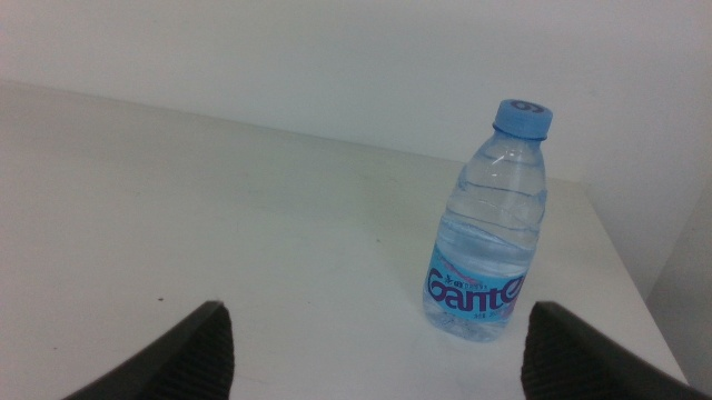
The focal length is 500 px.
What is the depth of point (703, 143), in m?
0.597
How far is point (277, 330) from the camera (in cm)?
34.1
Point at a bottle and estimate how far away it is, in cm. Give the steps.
Pixel: (491, 221)
Edge pixels: (462, 336), (522, 102)
Size in the image = sqrt((522 - 462)^2 + (336 - 102)^2) = 242 px
True size: about 16.5 cm
Depth = focal length * true size / size in the image = 500 * 16.5 / 242 = 34.1 cm
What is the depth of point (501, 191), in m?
0.309
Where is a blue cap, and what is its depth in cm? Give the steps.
Pixel: (523, 120)
Edge pixels: (499, 111), (548, 127)
Size in the image = sqrt((548 - 499)^2 + (127 - 111)^2) = 52 px
True size: about 3.0 cm
Depth = focal length * true size / size in the image = 500 * 3.0 / 52 = 28.8 cm
